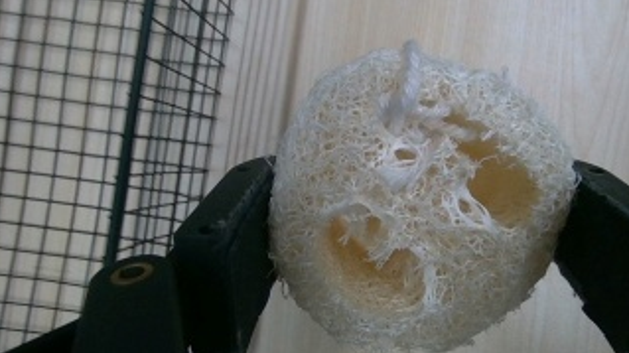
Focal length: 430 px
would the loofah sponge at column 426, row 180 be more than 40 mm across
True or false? True.
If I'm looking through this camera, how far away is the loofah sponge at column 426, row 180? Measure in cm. Approximately 7.8 cm.
